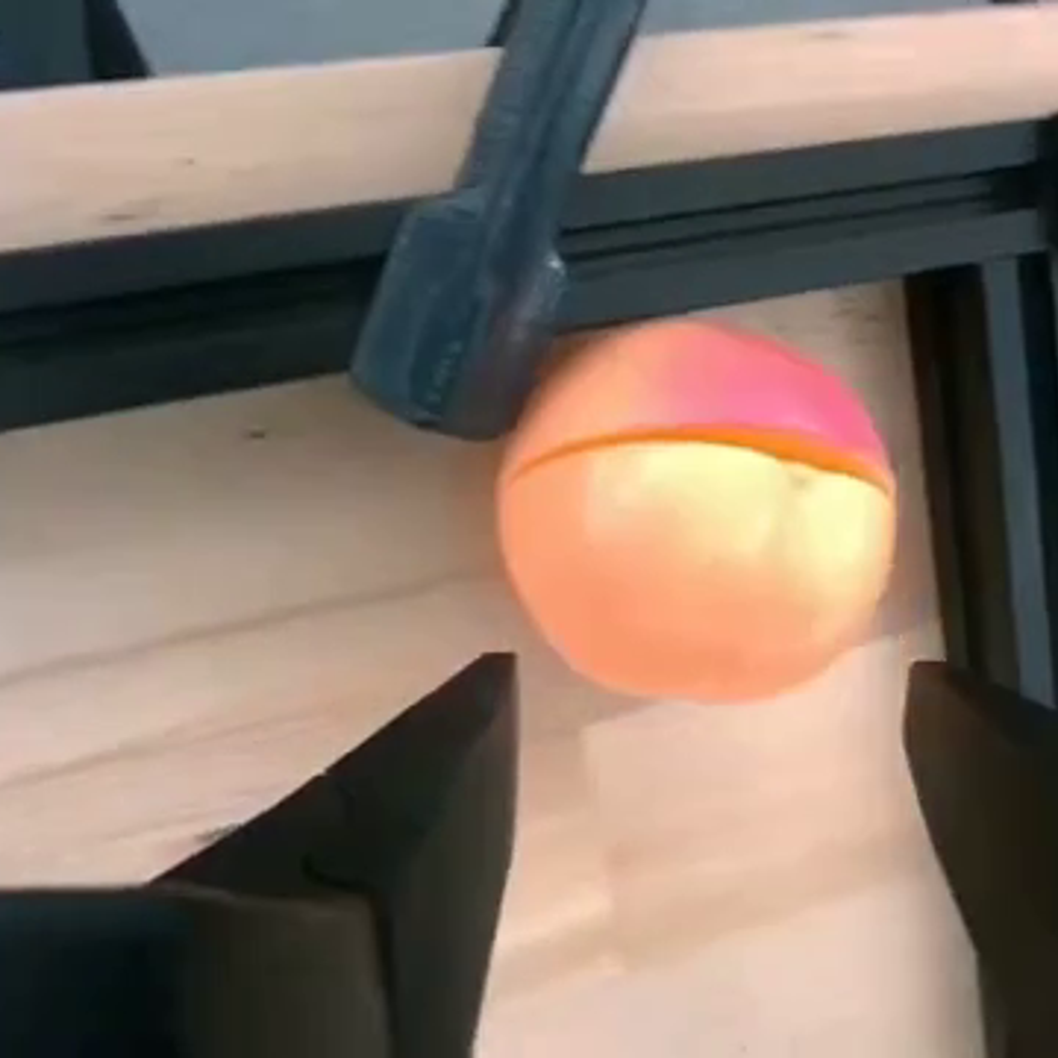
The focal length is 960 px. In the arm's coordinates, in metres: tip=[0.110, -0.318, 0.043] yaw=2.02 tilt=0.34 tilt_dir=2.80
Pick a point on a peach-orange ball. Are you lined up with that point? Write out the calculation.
Peach-orange ball: pixel (697, 551)
Where the gripper would land: (674, 678)
Error right in the image: about 0.000 m
Error up in the image: about 0.017 m
Image right, in the arm's axes = (cos(yaw), sin(yaw)) = (cos(2.02), sin(2.02)) = (-0.434, 0.901)
Image up, in the arm's axes = (-sin(yaw), cos(yaw)) = (-0.901, -0.434)
Move = error right * image right + error up * image up = 0.000 * (-0.434, 0.901) + 0.017 * (-0.901, -0.434) = (-0.015, -0.007) m
New position = tip + move = (0.110, -0.318) + (-0.015, -0.007) = (0.095, -0.325) m
Length of the move = sqrt((-0.015)^2 + (-0.007)^2) = 0.017 m
Lined up (within 0.02 m)? 0.017 < 0.02, so yes
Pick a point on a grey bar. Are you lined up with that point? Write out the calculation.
Grey bar: pixel (477, 280)
Where the gripper would land: (674, 678)
Error right in the image: about -0.024 m
Error up in the image: about 0.048 m
Image right, in the arm's axes = (cos(yaw), sin(yaw)) = (cos(2.02), sin(2.02)) = (-0.434, 0.901)
Image up, in the arm's axes = (-sin(yaw), cos(yaw)) = (-0.901, -0.434)
Move = error right * image right + error up * image up = -0.024 * (-0.434, 0.901) + 0.048 * (-0.901, -0.434) = (-0.033, -0.042) m
New position = tip + move = (0.110, -0.318) + (-0.033, -0.042) = (0.077, -0.360) m
Length of the move = sqrt((-0.033)^2 + (-0.042)^2) = 0.053 m
Lined up (within 0.02 m)? 0.053 >= 0.02, so no
